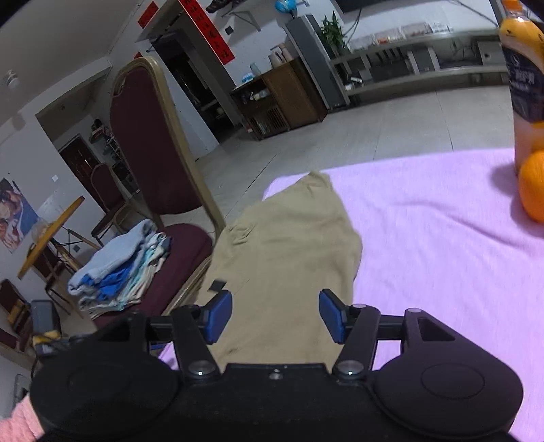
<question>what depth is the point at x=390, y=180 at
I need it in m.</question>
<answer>0.436m</answer>
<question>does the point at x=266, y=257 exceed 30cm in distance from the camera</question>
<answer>yes</answer>
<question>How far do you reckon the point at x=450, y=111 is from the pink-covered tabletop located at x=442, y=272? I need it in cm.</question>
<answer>159.2cm</answer>
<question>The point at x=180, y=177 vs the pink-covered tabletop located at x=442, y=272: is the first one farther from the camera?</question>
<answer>yes</answer>
